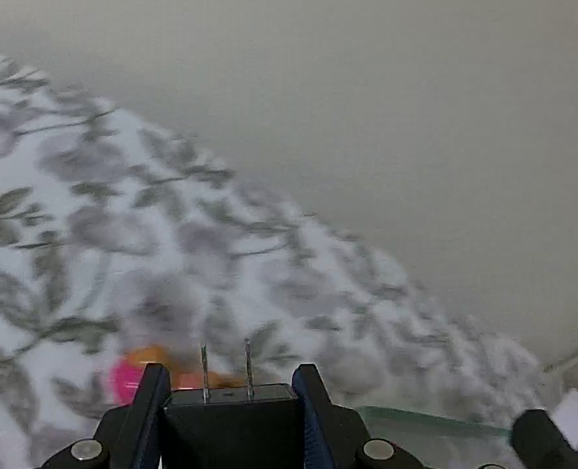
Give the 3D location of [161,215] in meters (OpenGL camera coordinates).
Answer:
(-0.100, 0.016, -0.307)

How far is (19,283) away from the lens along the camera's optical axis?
0.211 meters

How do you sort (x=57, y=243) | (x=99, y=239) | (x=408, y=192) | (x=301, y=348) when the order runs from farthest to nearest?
(x=408, y=192), (x=301, y=348), (x=99, y=239), (x=57, y=243)

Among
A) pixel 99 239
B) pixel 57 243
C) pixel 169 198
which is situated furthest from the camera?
pixel 169 198

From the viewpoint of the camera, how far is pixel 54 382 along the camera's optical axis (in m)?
0.190

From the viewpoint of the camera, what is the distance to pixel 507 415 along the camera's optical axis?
408mm

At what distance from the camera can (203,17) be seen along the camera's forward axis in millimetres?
322

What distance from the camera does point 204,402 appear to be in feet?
0.328

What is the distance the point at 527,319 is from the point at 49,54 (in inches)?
27.29

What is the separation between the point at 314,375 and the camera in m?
0.115

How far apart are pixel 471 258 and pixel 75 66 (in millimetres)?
493

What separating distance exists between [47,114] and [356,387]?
1.173ft

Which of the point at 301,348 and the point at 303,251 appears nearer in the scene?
the point at 301,348

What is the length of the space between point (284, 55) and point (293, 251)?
0.587 ft

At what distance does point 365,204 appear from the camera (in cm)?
42.7

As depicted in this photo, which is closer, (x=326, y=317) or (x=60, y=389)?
(x=60, y=389)

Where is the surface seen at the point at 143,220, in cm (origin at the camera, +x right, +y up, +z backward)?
(-11.1, 1.2, -29.5)

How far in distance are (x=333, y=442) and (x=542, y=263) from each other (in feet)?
1.580

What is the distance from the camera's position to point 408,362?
0.360 meters

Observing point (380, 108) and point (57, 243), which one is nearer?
point (57, 243)

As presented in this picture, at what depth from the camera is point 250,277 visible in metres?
0.317

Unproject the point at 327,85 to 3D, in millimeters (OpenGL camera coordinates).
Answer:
(38, 138, -353)

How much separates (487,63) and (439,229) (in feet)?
0.635
